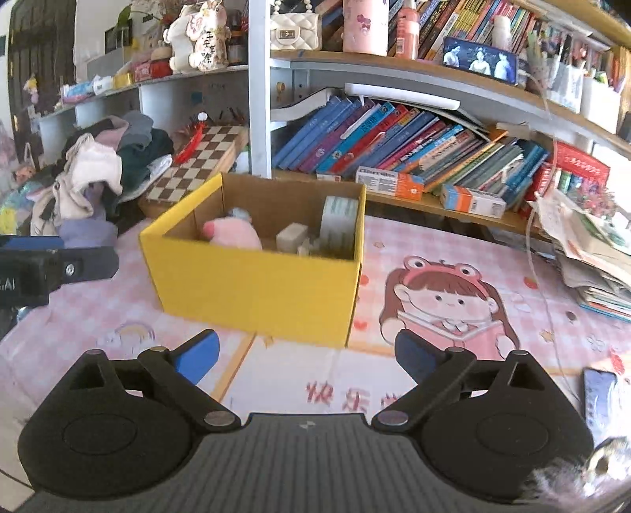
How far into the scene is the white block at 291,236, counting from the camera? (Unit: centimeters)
44.4cm
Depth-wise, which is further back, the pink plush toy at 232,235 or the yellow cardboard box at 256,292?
the pink plush toy
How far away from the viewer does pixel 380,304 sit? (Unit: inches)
15.3in
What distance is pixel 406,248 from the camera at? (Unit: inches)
20.0in
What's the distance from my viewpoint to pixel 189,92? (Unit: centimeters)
85.0cm
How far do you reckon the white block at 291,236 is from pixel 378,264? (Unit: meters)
0.145m
